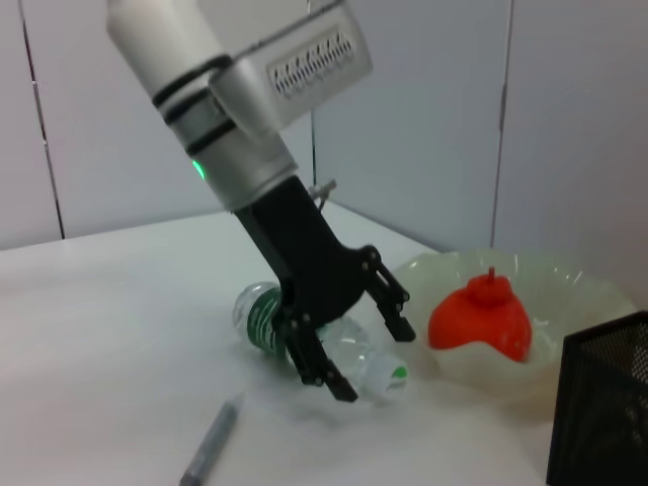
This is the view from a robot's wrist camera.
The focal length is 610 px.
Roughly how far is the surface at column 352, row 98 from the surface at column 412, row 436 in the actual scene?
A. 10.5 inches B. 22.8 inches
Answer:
B
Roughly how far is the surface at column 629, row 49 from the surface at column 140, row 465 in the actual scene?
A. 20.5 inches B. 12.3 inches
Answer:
A
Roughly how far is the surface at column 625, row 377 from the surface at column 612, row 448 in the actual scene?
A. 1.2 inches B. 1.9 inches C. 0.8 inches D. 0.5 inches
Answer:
B
